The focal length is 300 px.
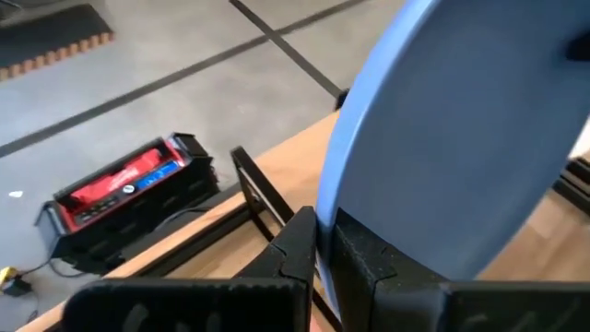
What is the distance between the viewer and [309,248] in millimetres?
73

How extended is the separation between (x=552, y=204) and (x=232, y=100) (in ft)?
5.019

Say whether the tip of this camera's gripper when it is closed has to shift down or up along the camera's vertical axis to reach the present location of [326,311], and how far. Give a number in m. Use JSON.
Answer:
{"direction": "down", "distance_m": 0.154}

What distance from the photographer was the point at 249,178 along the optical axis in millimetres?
259

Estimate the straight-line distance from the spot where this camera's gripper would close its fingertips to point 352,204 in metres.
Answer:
0.012

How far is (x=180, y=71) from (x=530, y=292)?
2.026 metres

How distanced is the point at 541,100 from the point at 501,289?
0.178 meters

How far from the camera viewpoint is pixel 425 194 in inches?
5.70

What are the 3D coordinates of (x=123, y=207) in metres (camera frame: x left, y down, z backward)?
(0.539, 0.122, -0.920)

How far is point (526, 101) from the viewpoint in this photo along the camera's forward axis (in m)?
0.161

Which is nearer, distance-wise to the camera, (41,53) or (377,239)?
(377,239)

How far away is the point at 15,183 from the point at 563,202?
6.388 feet

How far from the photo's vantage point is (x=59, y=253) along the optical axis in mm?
858

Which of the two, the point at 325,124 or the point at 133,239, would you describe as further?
the point at 133,239

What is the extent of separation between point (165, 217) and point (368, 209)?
1.093 metres

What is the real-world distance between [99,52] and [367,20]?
1.849m

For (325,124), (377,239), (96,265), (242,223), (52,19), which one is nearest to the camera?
(377,239)

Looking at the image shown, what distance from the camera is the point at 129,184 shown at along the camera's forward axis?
0.941m

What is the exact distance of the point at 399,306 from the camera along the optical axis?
4.9 centimetres

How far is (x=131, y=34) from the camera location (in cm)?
198.3

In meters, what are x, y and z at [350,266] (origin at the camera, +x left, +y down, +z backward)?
(-0.013, 0.024, -0.074)

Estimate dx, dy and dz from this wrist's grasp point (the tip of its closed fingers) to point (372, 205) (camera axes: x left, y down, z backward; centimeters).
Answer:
(-2.0, -0.4, -1.0)

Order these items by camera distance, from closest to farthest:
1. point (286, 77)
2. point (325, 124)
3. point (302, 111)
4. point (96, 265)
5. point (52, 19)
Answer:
point (325, 124), point (96, 265), point (302, 111), point (286, 77), point (52, 19)

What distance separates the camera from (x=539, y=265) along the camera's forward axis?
1.326ft

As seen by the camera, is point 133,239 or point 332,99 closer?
point 133,239

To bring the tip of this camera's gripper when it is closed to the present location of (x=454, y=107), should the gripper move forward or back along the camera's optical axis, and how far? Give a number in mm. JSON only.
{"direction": "forward", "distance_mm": 22}

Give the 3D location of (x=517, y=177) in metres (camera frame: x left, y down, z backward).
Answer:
(-0.139, 0.006, -0.185)
